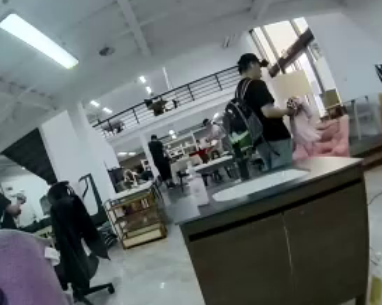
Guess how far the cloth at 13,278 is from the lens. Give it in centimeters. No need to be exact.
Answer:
14 centimeters
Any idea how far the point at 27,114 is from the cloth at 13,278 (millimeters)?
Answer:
4368 millimeters
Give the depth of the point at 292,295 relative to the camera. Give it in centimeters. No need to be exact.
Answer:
81 centimeters
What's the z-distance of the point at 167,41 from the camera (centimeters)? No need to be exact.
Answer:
351 centimeters
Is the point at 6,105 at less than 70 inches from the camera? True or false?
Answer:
false
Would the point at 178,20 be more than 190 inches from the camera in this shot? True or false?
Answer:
false
